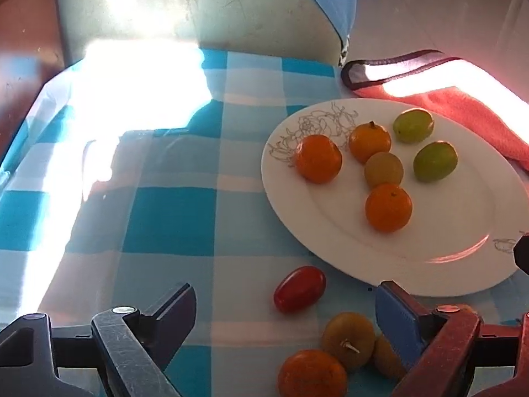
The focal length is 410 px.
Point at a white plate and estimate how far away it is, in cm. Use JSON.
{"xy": [468, 222], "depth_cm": 26.9}
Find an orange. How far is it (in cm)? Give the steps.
Pixel: (389, 204)
Edge pixels: (388, 184), (388, 232)
Span in the image = 232 - 184 = 48 px
True span ~ 3.0 cm
Depth = focal length * true span / span in the image = 410 * 3.0 / 48 = 25.6 cm
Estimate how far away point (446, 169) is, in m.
0.291
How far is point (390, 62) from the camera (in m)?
0.419
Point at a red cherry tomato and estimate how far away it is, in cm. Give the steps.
Pixel: (302, 286)
Edge pixels: (276, 308), (322, 272)
Span in the image = sqrt((322 - 276)**2 + (308 - 272)**2) = 58 px
True span ~ 3.1 cm
Depth = focal length * true span / span in the image = 410 * 3.1 / 58 = 21.9 cm
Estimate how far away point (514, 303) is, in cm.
22.8
